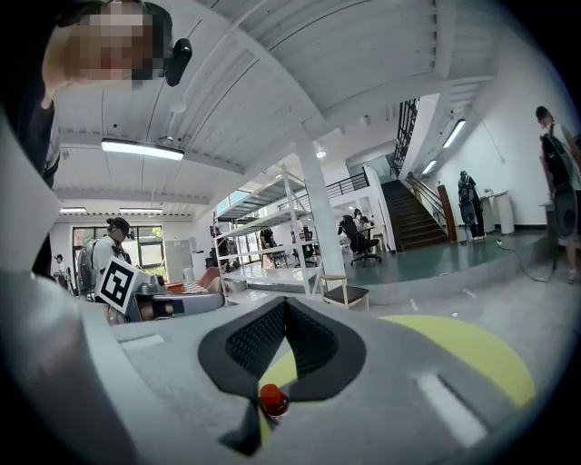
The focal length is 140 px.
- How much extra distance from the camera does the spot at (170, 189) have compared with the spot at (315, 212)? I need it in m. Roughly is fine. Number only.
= 0.9
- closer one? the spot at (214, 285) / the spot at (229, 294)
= spot at (214, 285)
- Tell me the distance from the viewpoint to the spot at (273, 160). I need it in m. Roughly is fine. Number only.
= 2.4
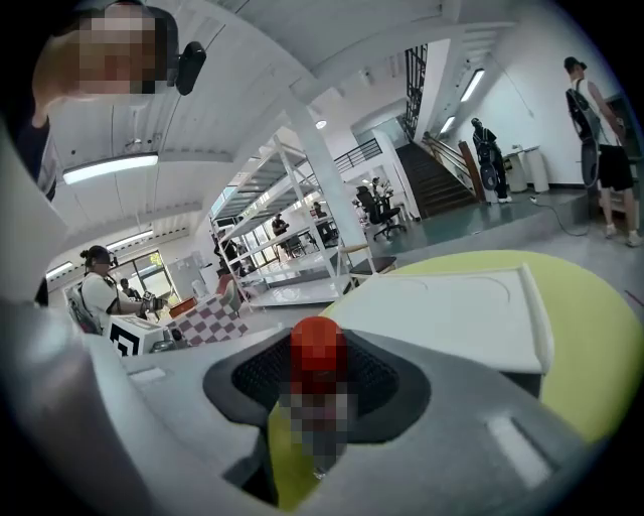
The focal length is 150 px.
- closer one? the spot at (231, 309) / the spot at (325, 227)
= spot at (231, 309)
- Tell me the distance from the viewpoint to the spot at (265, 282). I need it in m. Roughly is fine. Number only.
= 3.1
